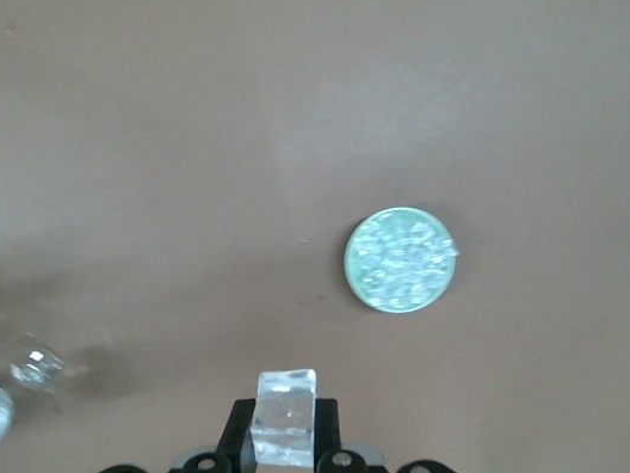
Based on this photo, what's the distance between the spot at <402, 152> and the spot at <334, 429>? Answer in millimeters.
523mm
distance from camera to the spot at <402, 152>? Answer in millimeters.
616mm
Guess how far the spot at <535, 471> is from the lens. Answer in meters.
0.674m
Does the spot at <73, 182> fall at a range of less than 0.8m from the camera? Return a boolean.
True
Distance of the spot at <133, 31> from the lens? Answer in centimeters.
59.7cm
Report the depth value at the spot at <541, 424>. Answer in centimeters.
66.4cm
